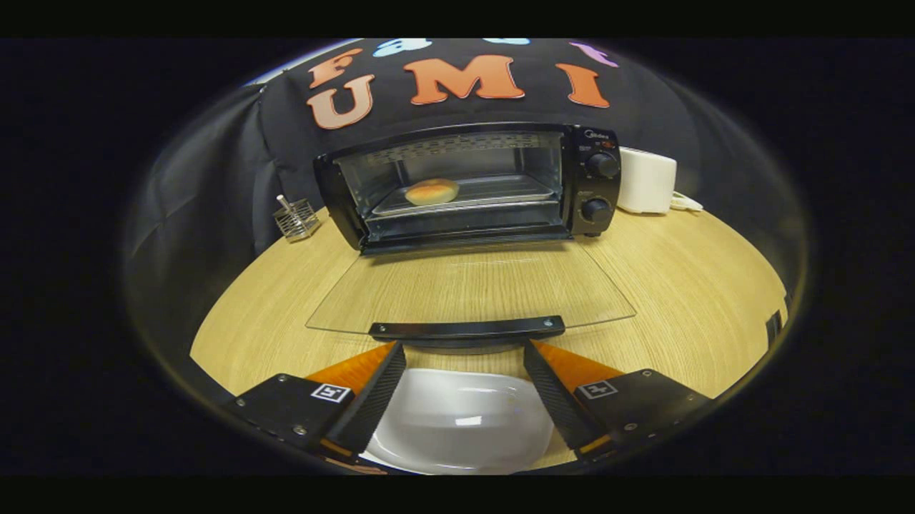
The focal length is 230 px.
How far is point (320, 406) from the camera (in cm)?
6.0
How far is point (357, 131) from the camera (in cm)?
59.5
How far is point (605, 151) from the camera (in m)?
0.19
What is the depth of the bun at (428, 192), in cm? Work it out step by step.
True span ≈ 7.3 cm
Edge pixels: (404, 196), (459, 188)
Apparent span = sqrt((459 - 404)^2 + (196 - 188)^2) = 56 px
Distance = focal length * true span / apparent span = 230 * 7.3 / 56 = 30.0 cm
